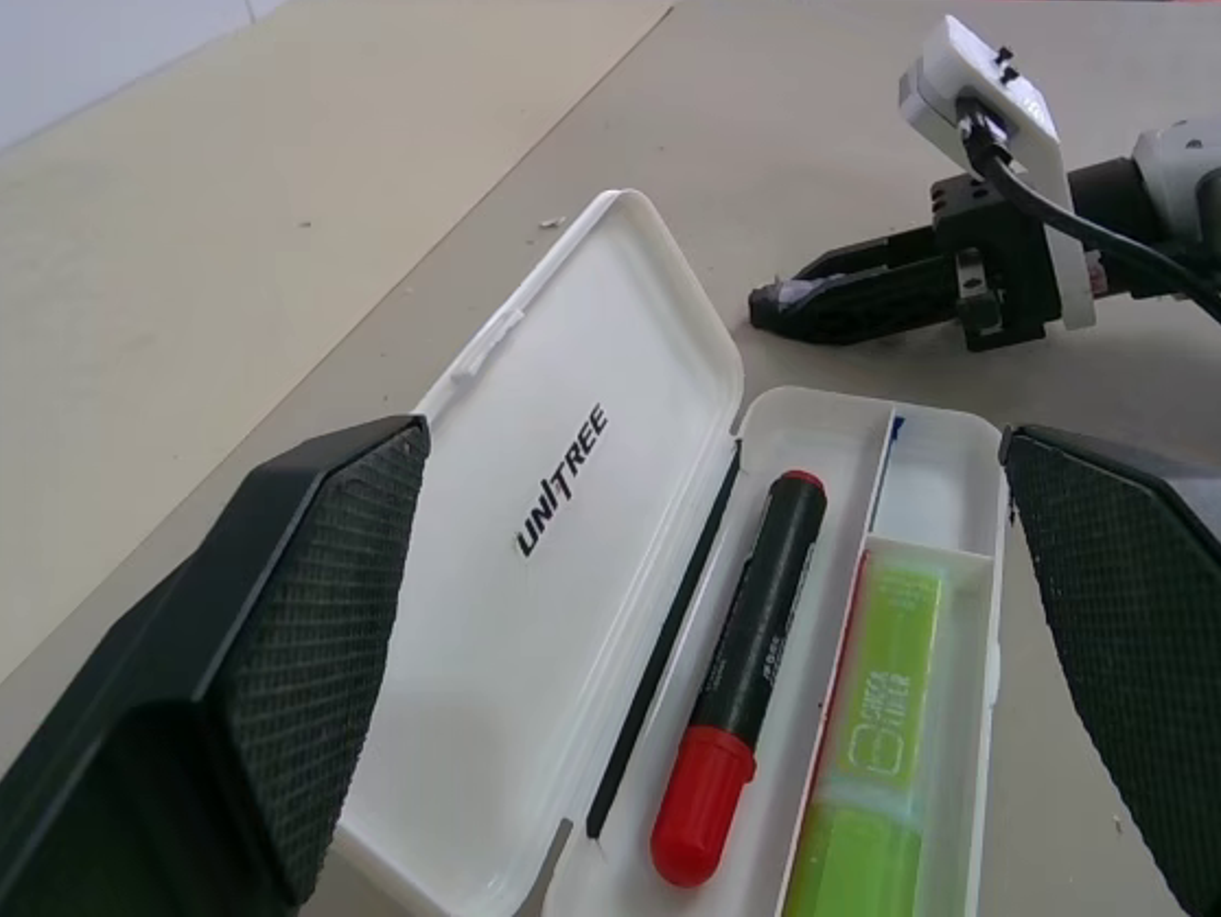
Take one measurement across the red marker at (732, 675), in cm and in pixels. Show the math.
Real size ≈ 1.7 cm
Opposite edges: (709, 668), (771, 689)
Size in the image = sqrt((771 - 709)^2 + (689 - 668)^2) = 65 px
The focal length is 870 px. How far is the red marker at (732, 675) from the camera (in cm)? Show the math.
Distance = focal length * real size / size in the image = 870 * 1.7 / 65 = 22.8 cm
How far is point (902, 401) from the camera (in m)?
0.325
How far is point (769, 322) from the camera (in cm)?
35.3
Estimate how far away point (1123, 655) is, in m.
0.077
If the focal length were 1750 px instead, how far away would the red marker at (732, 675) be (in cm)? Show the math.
Distance = focal length * real size / size in the image = 1750 * 1.7 / 65 = 45.8 cm
